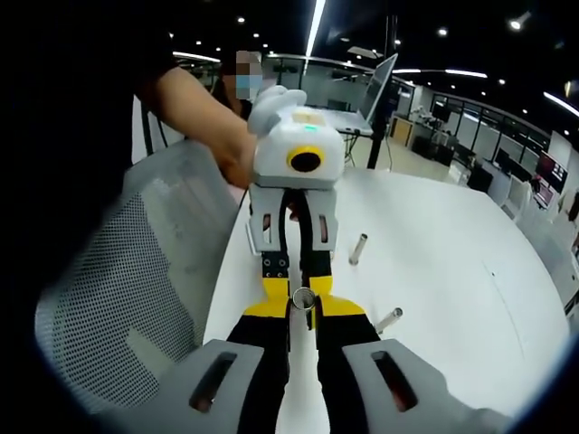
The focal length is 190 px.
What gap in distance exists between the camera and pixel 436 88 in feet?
12.579

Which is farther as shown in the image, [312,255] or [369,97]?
[369,97]

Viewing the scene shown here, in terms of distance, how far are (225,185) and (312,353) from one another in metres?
0.326

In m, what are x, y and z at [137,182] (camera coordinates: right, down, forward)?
(-0.201, -0.039, 0.176)

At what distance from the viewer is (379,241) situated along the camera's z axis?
34.4 cm

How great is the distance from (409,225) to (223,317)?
1.378ft

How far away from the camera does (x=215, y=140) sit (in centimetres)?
22.6

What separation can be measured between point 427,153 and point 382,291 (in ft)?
17.080

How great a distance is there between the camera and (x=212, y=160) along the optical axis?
0.326m

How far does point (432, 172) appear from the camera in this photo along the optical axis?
10.569 ft

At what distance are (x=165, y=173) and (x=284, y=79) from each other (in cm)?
586.4

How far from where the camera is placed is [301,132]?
119 millimetres

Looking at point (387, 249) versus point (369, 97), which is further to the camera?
point (369, 97)

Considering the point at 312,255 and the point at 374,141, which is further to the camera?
the point at 374,141

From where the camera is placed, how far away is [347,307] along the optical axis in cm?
8.8

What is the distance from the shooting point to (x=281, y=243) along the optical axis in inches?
6.29

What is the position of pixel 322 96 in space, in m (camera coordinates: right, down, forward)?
(0.731, -3.341, 4.689)

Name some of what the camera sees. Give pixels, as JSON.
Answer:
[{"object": "ring", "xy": [303, 297]}]
